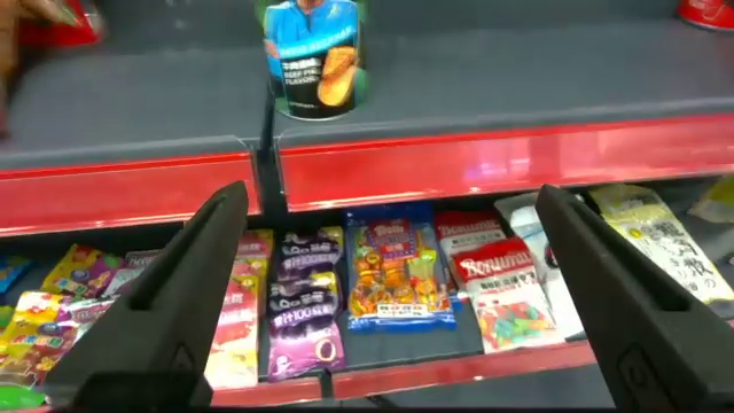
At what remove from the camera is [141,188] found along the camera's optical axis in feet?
0.749

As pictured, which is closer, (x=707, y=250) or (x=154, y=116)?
(x=154, y=116)

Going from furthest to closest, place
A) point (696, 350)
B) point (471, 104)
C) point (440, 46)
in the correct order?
point (440, 46) > point (471, 104) > point (696, 350)

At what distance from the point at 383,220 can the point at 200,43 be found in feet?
1.339

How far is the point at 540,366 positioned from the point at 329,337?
0.318m

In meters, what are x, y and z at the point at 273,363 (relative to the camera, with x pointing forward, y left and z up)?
(0.527, 0.128, -0.206)

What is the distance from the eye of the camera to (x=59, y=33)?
328 mm

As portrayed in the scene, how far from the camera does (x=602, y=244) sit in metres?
0.100

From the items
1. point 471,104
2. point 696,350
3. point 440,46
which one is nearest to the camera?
point 696,350

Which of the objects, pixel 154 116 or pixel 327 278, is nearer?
pixel 154 116

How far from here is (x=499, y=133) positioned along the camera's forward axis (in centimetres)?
23.4

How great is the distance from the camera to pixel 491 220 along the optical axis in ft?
2.237

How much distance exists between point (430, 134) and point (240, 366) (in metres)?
0.442

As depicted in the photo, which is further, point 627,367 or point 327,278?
point 327,278

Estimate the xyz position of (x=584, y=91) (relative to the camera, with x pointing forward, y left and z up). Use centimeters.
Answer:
(25.7, -15.0, 8.5)

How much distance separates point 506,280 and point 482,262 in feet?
0.146

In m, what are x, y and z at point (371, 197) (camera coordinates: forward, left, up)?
(0.238, -0.004, 0.011)

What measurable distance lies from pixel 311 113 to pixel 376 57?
3.67 inches

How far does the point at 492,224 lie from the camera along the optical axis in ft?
2.215

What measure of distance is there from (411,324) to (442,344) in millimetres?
54

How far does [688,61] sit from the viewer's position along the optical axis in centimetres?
28.6

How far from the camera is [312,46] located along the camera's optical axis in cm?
20.6

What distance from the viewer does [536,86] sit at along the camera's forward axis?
0.262 meters
